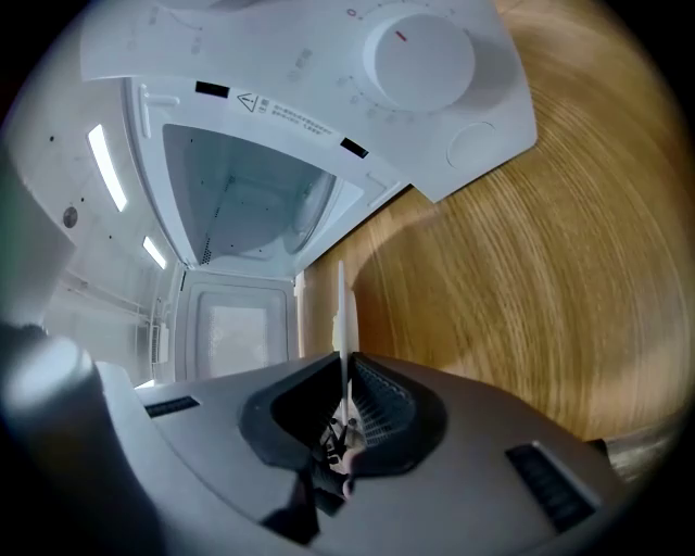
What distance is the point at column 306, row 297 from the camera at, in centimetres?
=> 35.2 cm
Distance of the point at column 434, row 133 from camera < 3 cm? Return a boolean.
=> False
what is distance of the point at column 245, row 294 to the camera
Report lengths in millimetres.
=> 304 mm
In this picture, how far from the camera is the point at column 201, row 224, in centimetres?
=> 25.8 cm
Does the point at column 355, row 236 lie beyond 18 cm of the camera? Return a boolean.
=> True
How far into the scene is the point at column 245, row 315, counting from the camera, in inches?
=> 11.5 in
